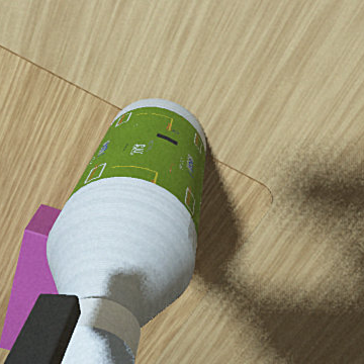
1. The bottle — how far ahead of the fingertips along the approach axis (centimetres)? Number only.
5.5
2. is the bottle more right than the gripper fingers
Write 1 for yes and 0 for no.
0
